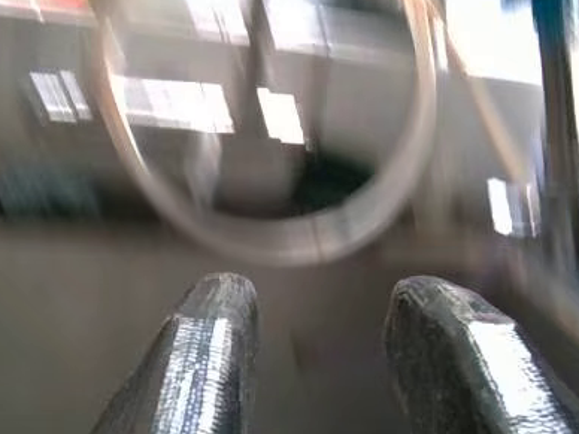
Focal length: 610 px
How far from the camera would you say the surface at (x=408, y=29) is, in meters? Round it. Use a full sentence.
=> In this image, the depth of the surface at (x=408, y=29) is roughly 0.46 m.
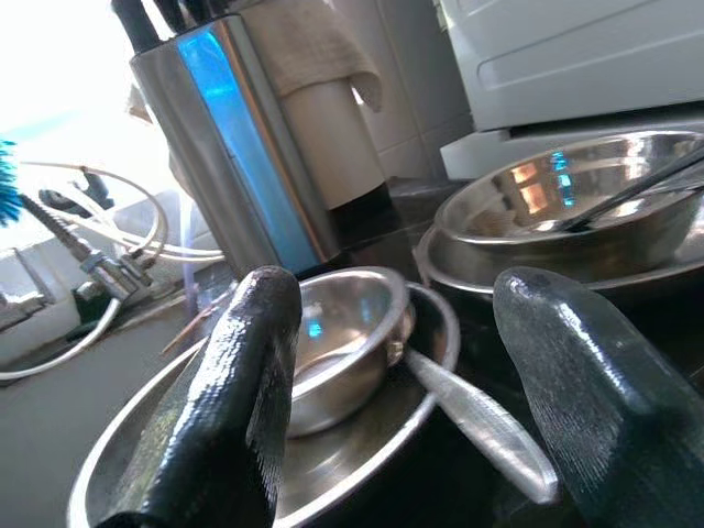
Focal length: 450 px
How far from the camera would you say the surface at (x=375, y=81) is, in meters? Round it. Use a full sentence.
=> In this image, the depth of the surface at (x=375, y=81) is roughly 0.51 m.
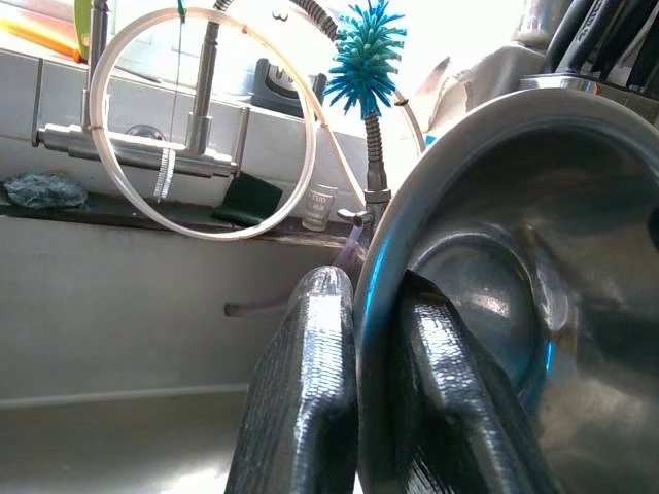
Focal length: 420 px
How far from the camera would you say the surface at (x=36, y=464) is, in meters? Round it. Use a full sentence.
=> In this image, the depth of the surface at (x=36, y=464) is roughly 0.40 m.
